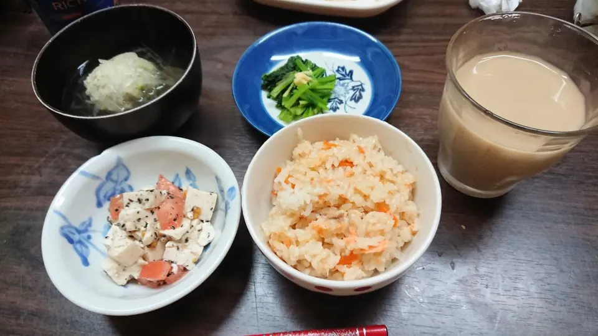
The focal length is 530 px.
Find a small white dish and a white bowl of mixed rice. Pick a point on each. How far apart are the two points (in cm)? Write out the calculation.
Small white dish: at (90, 220), depth ≈ 34.7 cm
White bowl of mixed rice: at (342, 203), depth ≈ 31.9 cm
Difference across the image ≈ 16.3 cm
Depth difference = 34.7 - 31.9 = 2.8 cm
Distance = sqrt(difference across the image^2 + depth difference^2) = sqrt(16.3^2 + 2.8^2) = 16.5 cm
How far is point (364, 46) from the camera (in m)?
0.447
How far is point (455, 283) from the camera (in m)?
0.332
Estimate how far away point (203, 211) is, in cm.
34.2
